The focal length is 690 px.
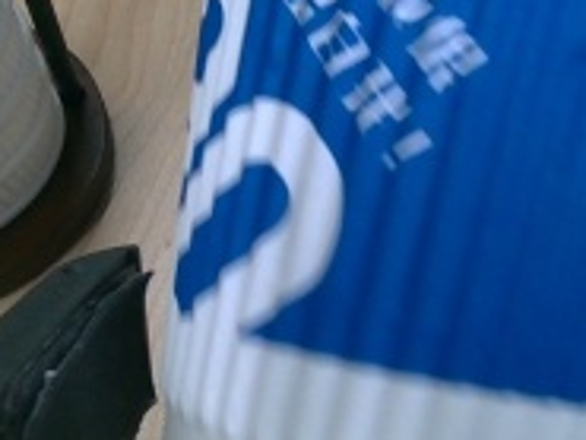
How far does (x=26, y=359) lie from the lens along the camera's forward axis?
6.9cm

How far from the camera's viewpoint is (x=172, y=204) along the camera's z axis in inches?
8.39

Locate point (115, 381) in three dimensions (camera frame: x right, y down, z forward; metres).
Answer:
(-0.022, 0.020, 0.085)

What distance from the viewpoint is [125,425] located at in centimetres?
8.8

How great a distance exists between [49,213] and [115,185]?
0.080 ft

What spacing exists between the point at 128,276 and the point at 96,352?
14mm

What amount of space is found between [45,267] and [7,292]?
12mm

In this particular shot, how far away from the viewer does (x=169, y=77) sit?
0.240m

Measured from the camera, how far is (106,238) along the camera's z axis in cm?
20.7

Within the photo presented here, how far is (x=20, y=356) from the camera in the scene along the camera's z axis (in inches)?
2.74

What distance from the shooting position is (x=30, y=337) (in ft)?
0.241

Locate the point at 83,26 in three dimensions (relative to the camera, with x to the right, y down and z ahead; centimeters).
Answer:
(-7.4, -6.9, 25.3)

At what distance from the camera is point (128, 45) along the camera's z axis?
247 mm

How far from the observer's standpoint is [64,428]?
72mm

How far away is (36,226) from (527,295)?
0.540 feet

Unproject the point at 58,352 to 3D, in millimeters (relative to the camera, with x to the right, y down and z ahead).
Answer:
(-25, 14, 73)
